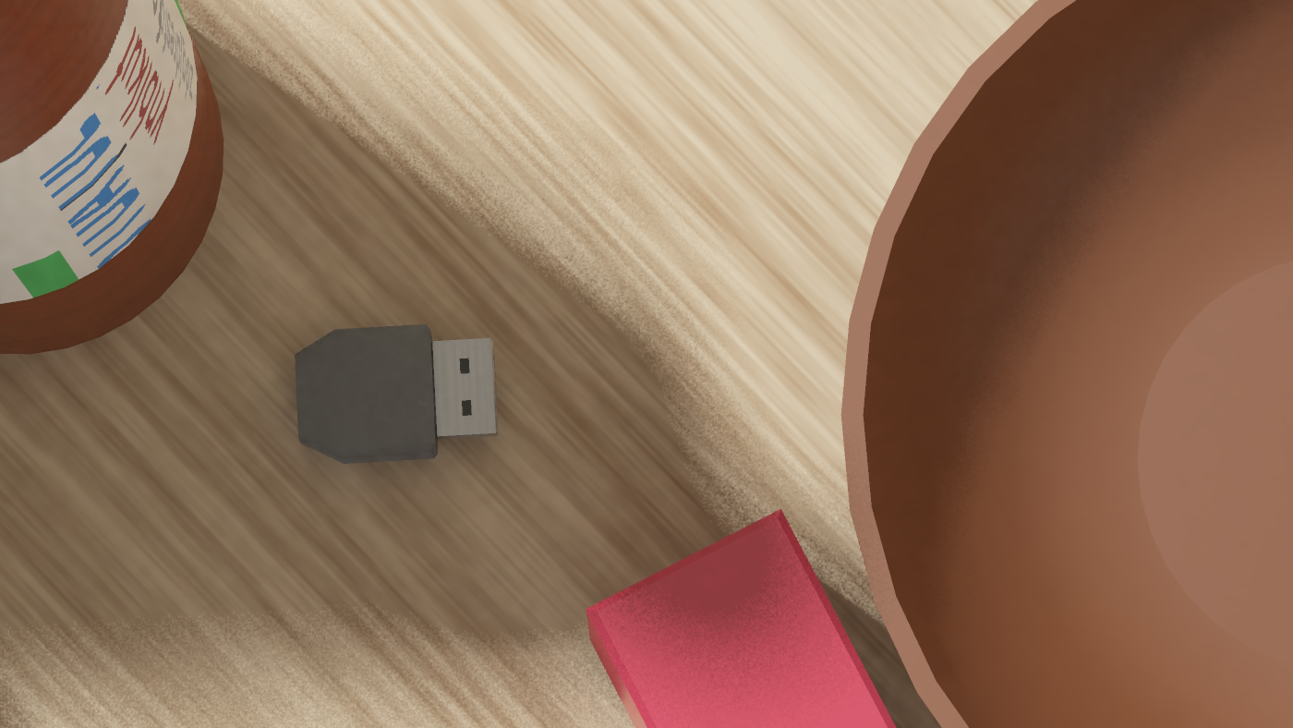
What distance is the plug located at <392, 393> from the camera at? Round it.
65 centimeters.
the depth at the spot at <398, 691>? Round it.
65 centimeters.
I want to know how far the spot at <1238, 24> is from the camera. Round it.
64 centimeters.
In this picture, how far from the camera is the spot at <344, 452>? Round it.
65 centimeters.
